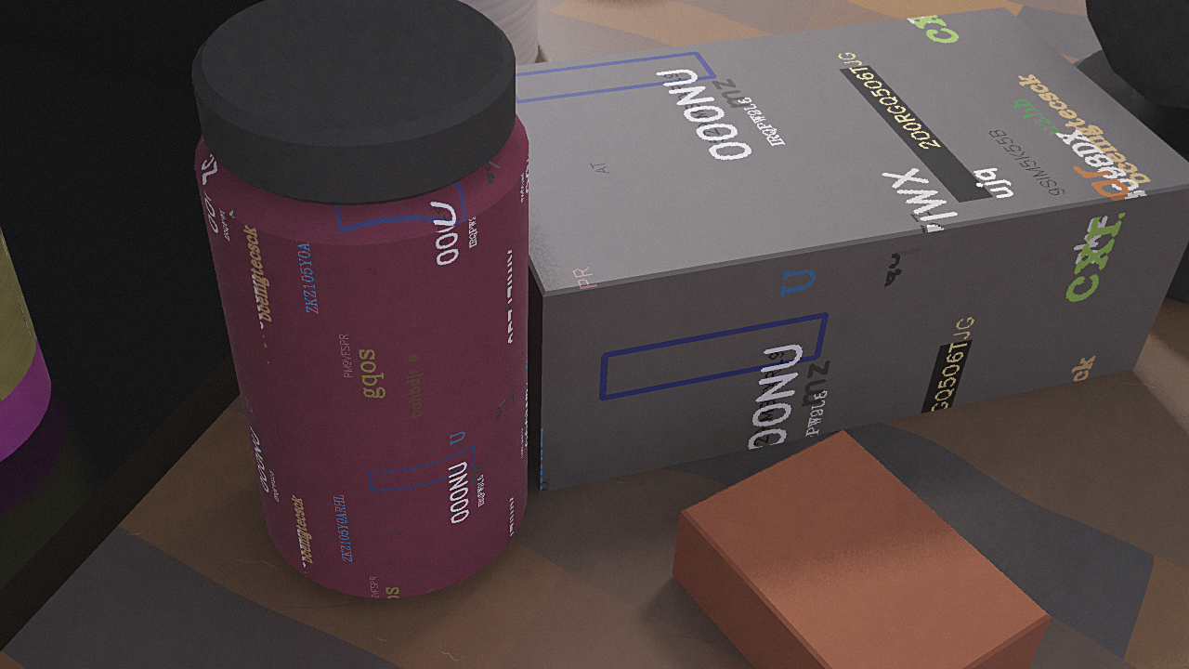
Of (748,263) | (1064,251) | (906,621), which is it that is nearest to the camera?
(906,621)

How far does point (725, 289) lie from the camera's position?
0.929 feet

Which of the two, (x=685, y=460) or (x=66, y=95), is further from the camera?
(x=66, y=95)

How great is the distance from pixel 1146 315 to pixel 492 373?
0.189m

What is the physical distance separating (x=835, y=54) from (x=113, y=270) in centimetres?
20.8

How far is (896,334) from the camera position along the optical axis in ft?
1.021

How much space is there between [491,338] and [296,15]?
2.75 inches

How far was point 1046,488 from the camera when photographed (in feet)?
1.041

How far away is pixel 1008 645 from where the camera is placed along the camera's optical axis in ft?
0.831

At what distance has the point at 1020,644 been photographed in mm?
258

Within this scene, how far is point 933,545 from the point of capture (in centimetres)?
27.1

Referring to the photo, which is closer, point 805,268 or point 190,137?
point 805,268

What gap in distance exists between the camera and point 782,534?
272 mm

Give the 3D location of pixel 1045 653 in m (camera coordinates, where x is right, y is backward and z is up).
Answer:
(0.100, -0.280, -0.071)

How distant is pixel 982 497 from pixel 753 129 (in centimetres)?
10.8

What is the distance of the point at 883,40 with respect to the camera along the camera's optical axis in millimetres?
359

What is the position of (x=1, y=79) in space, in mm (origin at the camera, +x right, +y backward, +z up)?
(-196, -419, 84)
